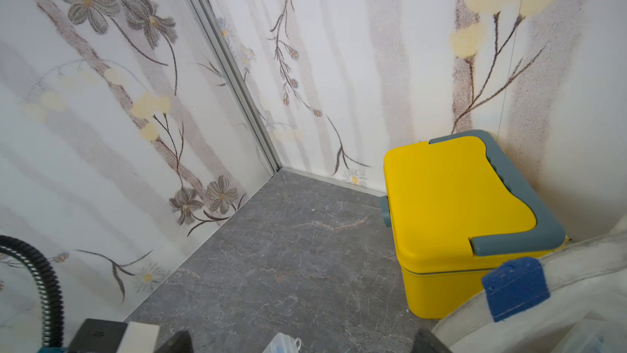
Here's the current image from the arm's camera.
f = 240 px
How far in front of the end effector tip, along its axis, is the yellow box seen at (472, 218)? Answer in millimeters.
189
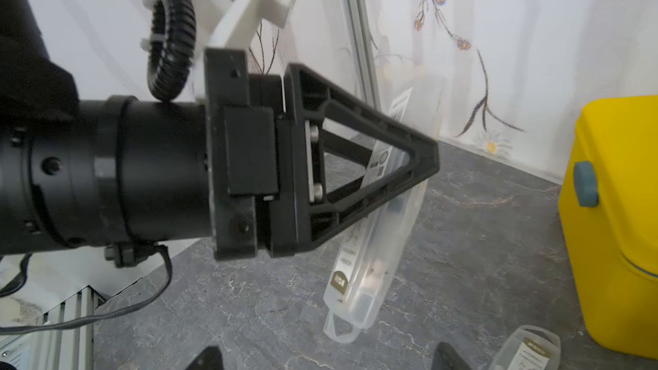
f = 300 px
How far in front of the end effector tip, along its axis, is the yellow box seen at (652, 244)? Answer in millimeters.
123
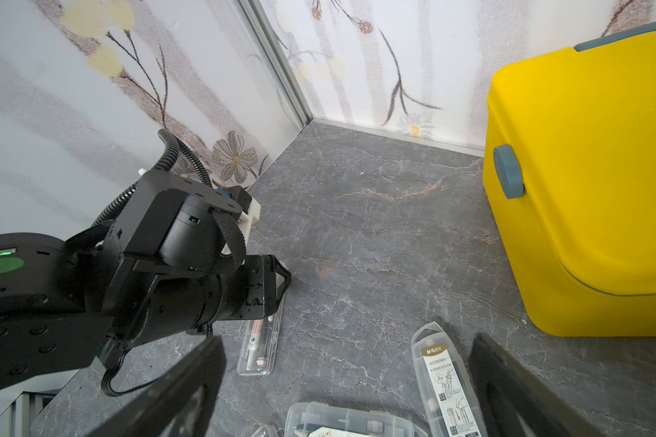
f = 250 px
How far in front of the end effector tip, along its axis, is the yellow box seen at (589, 105)? Answer in millimeters.
146
